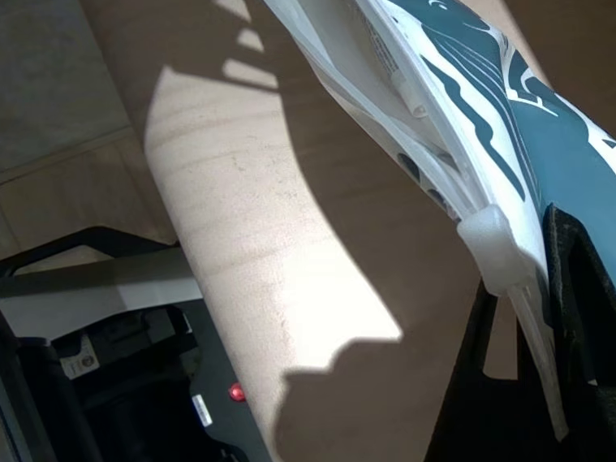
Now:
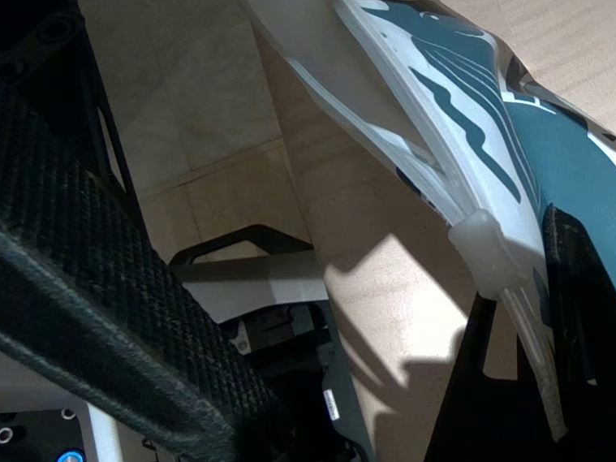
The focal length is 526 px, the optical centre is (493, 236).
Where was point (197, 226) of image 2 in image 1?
[14, 236]
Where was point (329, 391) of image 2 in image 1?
[199, 397]
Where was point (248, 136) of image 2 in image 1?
[74, 130]
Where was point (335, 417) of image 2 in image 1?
[208, 423]
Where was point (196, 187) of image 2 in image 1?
[8, 191]
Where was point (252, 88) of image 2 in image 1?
[74, 77]
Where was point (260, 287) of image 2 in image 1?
[105, 294]
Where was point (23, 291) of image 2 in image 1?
on the gripper
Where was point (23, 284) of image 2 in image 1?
on the gripper
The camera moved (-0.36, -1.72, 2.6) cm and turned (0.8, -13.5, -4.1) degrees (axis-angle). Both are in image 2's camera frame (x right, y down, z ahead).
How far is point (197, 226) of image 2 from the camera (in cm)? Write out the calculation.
Same point in image 1: (14, 236)
Lens distortion: small
With the camera's turn undone = (14, 236) rotated by (-0.8, 13.5, 4.1) degrees = (204, 218)
Parallax in y = 218 - 226 = -8 px, too small to triangulate
Depth: about 103.8 cm
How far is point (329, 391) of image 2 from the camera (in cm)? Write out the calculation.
Same point in image 1: (199, 397)
Lens distortion: small
With the camera's turn undone = (199, 397) rotated by (-0.8, 13.5, 4.1) degrees = (335, 374)
Parallax in y = 374 - 391 = -17 px
Pixels from centre = 374 - 236 = 138 px
Depth = (focal length * move down - pixels from centre * move ahead) / parallax = (526 * (-1.72) - 138 * 2.6) / (-17) = (-904.72 - 358.8) / (-17) = -1263.52 / (-17) = 74.3 cm
